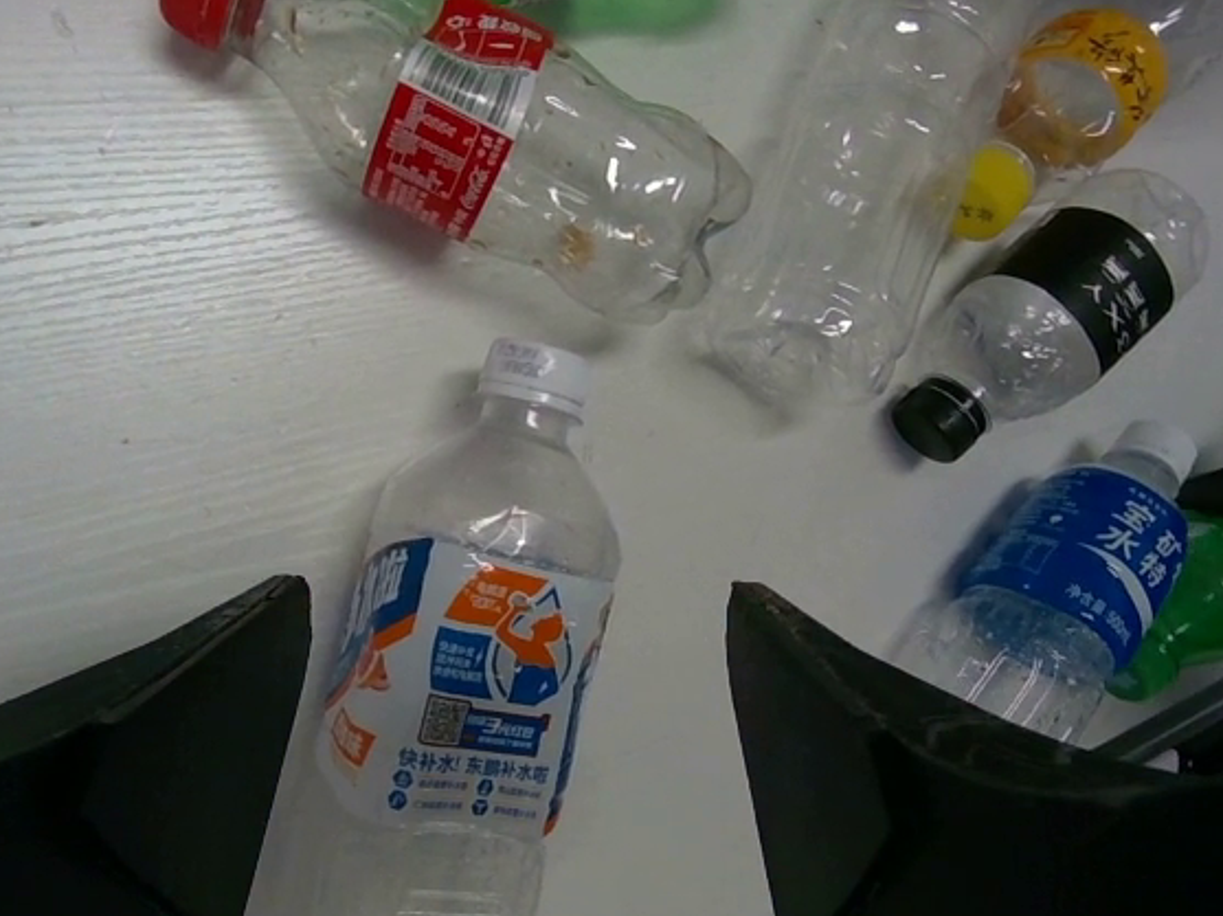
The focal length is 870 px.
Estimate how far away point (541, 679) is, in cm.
22.0
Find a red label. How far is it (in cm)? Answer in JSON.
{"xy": [457, 108], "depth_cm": 20.5}
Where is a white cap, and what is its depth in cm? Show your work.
Location: (534, 372)
Edges: (486, 361), (586, 388)
Size in the image = sqrt((586 - 486)^2 + (388 - 361)^2) = 104 px
True size ≈ 2.8 cm
Depth = focal length * true size / size in the image = 870 * 2.8 / 104 = 23.4 cm
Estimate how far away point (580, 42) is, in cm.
28.1
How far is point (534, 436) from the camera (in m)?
0.234
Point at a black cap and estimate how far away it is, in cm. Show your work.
Location: (940, 416)
Edges: (911, 388), (970, 447)
Size in the image = sqrt((970 - 911)^2 + (447 - 388)^2) = 83 px
True size ≈ 3.2 cm
Depth = focal length * true size / size in the image = 870 * 3.2 / 83 = 33.5 cm
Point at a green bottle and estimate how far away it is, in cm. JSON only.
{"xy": [1208, 622], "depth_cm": 38.8}
